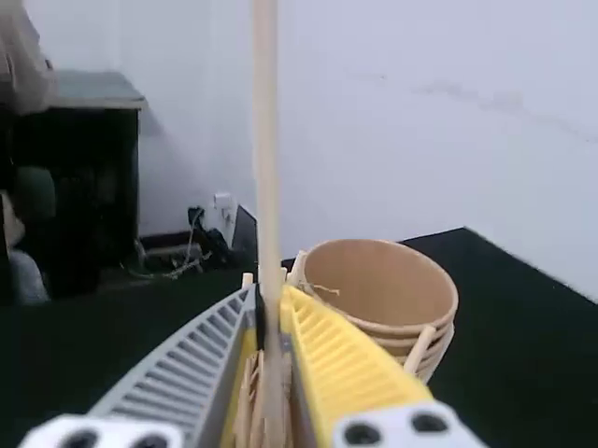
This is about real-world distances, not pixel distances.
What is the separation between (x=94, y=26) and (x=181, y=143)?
427 mm

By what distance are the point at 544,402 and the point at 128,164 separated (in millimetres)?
1274

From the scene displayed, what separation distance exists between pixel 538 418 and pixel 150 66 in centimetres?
134.4

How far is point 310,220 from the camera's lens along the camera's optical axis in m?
1.031

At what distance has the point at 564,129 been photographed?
55.8 cm

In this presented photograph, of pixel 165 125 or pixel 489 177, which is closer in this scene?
pixel 489 177

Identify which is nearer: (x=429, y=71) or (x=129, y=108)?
(x=429, y=71)

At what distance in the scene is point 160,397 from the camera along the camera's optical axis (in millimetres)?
83

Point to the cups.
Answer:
(378, 286)

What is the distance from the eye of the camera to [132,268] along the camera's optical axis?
1.517m

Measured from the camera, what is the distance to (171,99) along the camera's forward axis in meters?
1.410

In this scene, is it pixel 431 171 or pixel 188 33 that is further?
pixel 188 33

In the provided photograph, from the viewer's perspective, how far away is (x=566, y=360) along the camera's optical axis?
18.83 inches

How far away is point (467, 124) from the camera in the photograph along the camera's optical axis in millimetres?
663

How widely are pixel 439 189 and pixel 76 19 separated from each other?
1144 mm

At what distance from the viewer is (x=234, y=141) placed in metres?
1.373

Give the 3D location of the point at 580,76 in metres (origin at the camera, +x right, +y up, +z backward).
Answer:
(0.367, 0.179, -0.533)

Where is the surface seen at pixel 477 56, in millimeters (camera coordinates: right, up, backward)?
(281, 241, -634)
